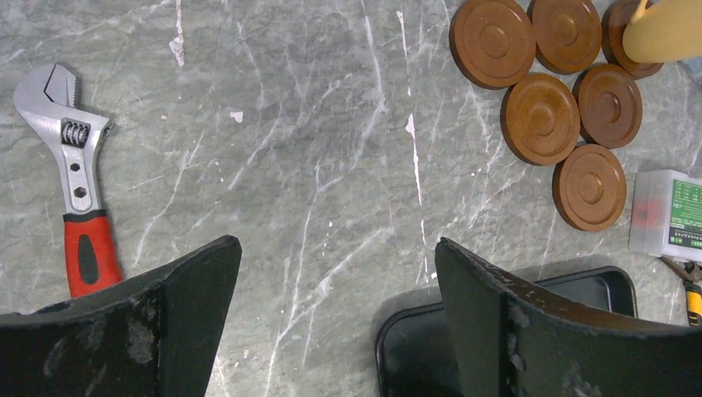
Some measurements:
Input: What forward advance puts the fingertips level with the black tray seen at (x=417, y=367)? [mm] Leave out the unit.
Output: 21
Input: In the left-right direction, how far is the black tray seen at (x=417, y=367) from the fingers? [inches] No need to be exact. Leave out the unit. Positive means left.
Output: -3
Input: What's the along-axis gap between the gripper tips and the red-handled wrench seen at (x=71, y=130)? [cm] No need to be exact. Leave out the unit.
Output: 14
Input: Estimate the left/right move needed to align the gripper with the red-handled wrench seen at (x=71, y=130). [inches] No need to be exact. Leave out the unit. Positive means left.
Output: 9
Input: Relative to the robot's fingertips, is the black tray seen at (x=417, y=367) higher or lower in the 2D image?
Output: lower
